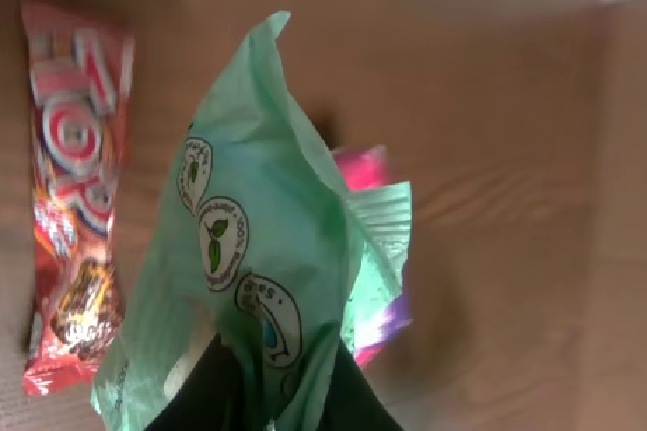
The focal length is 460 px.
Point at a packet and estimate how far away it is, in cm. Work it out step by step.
Location: (80, 51)
Edge pixels: (77, 17), (77, 382)
Span in pixels = 382 - 17 = 365 px
True span: about 19.2 cm
Distance = focal length * true span / span in pixels = 460 * 19.2 / 365 = 24.2 cm
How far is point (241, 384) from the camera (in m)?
0.07
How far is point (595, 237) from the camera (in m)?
0.72
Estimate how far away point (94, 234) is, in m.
0.25
